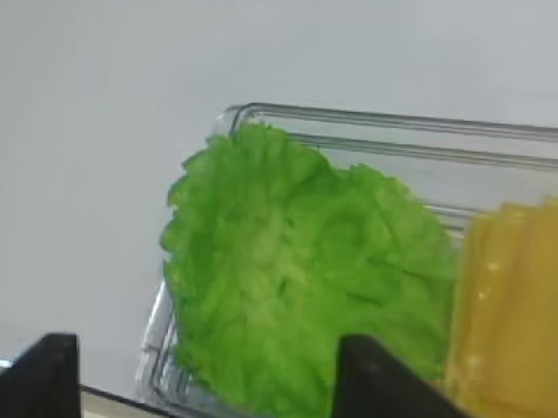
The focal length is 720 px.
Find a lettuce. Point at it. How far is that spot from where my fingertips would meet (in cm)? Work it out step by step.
Where the fingertips would meet: at (206, 387), depth ≈ 12.2 cm
Lettuce: at (298, 253), depth ≈ 31.2 cm
Forward = object depth - fingertip depth = 31.2 - 12.2 = 19.0 cm
Right of the fingertips ≈ 3.9 cm
Down from the fingertips ≈ -1.9 cm
Straight-line distance = √(forward² + right² + down²) = √(19.0² + 3.9² + (-1.9)²) = 19.5 cm
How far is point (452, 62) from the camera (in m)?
0.369
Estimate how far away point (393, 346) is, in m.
0.294
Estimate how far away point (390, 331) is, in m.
0.296
